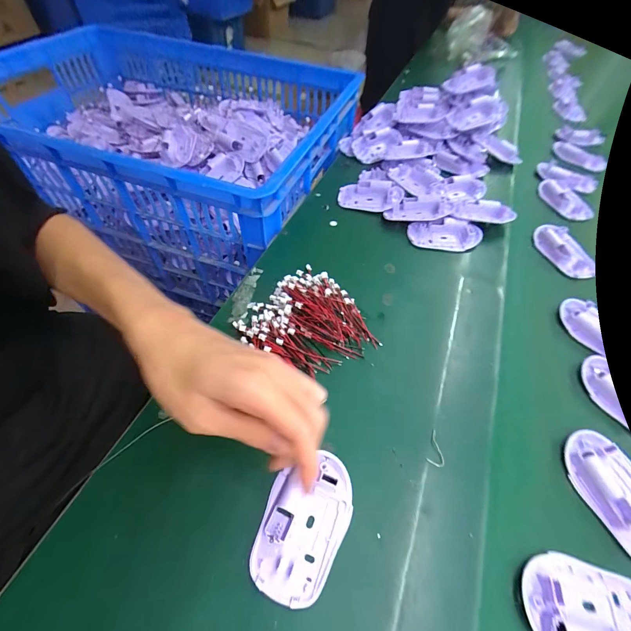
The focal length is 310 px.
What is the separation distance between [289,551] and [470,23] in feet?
3.76

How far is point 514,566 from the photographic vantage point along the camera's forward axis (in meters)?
0.23

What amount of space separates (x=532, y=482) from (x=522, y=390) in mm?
83

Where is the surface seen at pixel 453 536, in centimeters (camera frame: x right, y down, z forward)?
(10.4, 16.7, 23.4)

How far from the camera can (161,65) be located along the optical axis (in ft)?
2.67

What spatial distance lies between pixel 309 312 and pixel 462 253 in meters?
0.23

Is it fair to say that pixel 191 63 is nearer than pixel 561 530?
No

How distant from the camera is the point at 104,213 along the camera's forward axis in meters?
0.51

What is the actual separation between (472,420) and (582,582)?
0.409 ft

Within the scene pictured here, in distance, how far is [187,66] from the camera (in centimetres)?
76.9

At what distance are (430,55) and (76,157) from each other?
0.87 meters

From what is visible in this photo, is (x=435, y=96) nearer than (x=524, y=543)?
No

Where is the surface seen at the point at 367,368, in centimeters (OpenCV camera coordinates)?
(5.4, 5.4, 31.9)

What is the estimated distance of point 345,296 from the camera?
1.197 feet

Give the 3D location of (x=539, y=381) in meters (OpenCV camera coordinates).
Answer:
(0.225, 0.067, 0.312)

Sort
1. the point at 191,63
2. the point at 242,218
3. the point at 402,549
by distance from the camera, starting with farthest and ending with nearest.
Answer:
the point at 191,63, the point at 242,218, the point at 402,549

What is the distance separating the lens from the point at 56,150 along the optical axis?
16.56 inches

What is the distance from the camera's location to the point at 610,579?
0.23m

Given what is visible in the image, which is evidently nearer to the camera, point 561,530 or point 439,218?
point 561,530

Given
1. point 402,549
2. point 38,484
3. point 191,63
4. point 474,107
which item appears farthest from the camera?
point 191,63

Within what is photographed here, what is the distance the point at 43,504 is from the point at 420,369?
1.238ft

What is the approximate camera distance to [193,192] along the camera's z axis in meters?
0.40

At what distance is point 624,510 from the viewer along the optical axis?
0.24m
